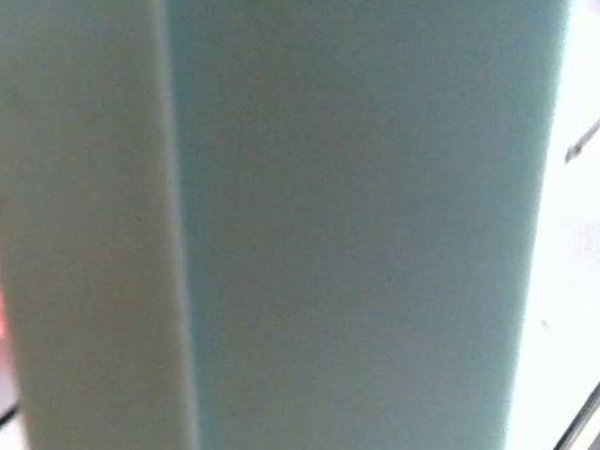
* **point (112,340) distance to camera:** 0.05 meters
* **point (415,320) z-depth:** 0.06 meters
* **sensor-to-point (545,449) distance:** 0.28 meters
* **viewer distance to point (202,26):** 0.05 meters
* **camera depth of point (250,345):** 0.05 meters
